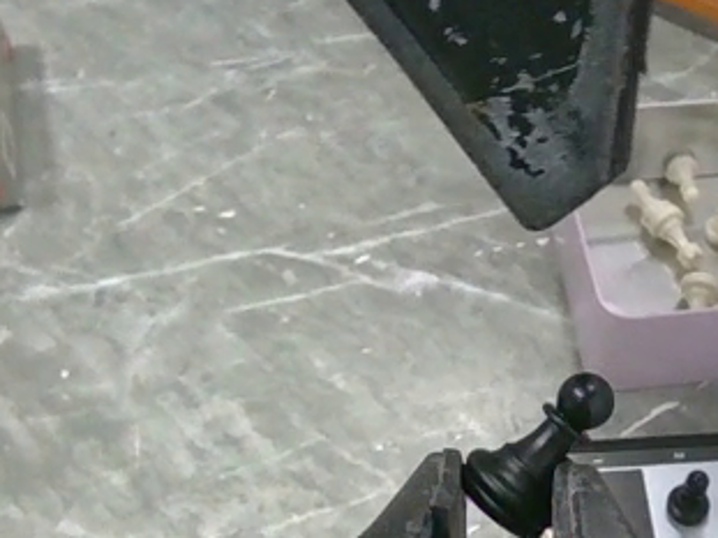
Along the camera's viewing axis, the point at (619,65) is 12.6 cm out.
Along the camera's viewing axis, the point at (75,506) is 39.1 cm out.
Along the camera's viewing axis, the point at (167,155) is 50.8 cm out.
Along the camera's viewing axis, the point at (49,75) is 55.0 cm out.
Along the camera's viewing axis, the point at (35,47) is 56.5 cm out.
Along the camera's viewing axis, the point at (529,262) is 45.0 cm out.
